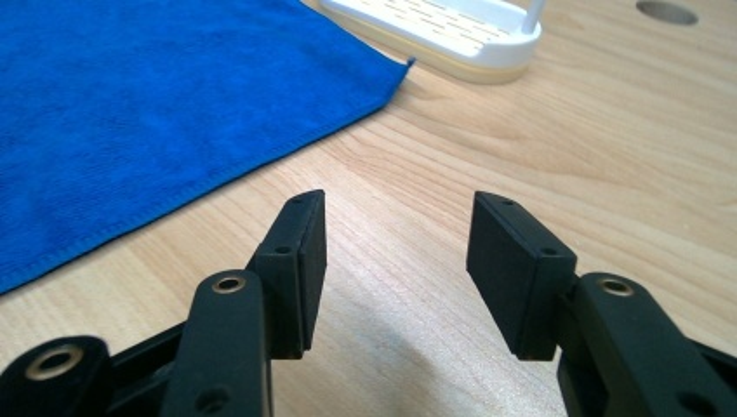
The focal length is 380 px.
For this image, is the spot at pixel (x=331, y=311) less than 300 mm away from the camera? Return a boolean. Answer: true
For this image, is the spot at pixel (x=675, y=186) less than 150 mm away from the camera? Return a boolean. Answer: false
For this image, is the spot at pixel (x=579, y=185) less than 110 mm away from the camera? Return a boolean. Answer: false
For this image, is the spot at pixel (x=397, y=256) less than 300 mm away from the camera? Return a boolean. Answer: true
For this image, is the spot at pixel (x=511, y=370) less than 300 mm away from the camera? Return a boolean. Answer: true
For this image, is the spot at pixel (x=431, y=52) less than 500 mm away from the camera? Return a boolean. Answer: true
